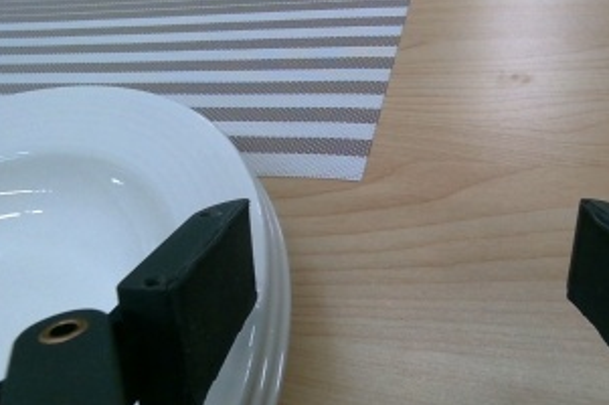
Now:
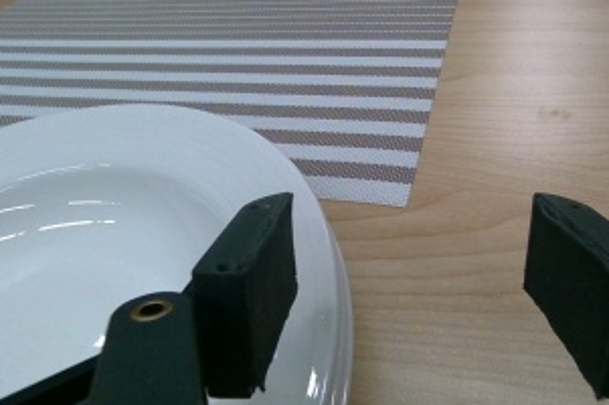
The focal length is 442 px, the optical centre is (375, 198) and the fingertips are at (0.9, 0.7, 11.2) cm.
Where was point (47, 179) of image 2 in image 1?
out of view
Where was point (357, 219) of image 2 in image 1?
[310, 195]
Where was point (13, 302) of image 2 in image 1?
out of view
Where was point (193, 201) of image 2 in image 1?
[131, 185]
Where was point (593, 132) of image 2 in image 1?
[553, 95]
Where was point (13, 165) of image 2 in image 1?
out of view
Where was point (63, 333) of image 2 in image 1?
out of view
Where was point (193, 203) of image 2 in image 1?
[131, 187]
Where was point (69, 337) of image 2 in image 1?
out of view
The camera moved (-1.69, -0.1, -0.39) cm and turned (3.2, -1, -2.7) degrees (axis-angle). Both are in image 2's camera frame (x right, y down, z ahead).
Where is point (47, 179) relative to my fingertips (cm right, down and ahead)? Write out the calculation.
Same point in image 1: out of view, so can't triangulate
Depth by eye: about 17.3 cm
Right of the camera: about -13.0 cm
Down from the camera: about -0.7 cm
From the fingertips = (right, down, depth) - fingertips = (-13.0, -0.7, 17.3) - (0.9, 0.7, 11.2) = (-13.9, -1.4, 6.1) cm
Between the fingers? no
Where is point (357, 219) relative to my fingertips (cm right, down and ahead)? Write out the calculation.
Same point in image 1: (310, 195)
Lens distortion: small
Without the rotation = (310, 195) rotated by (-3.2, 1, 2.7) degrees = (317, 217)
Shift in x = 317 - 357 = -40 px
Pixels from centre = 317 - 375 = -58 px
Depth = (focal length * move right - pixels from centre * move ahead) / shift = (442 * (-1.69) - (-58) * (-0.39)) / (-40) = (-746.98 - 22.62) / (-40) = -769.6 / (-40) = 19.2 cm
Right of the camera = (x - centre x) * depth / focal length = (357 - 375) * 19.2 / 442 = -0.8 cm
Down from the camera = (y - centre y) * depth / focal length = (219 - 198) * 19.2 / 442 = 0.9 cm
From the fingertips = (right, down, depth) - fingertips = (-0.8, 0.9, 19.2) - (0.9, 0.7, 11.2) = (-1.7, 0.2, 8.0) cm
Between the fingers? no
